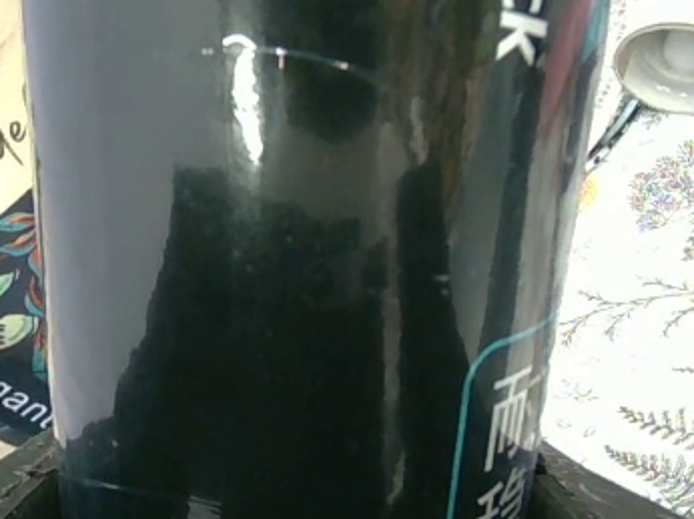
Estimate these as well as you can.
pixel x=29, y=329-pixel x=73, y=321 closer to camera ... pixel x=73, y=321
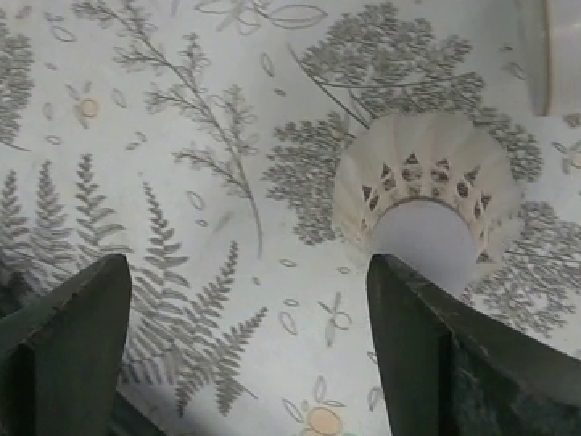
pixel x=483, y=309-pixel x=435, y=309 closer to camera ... pixel x=435, y=309
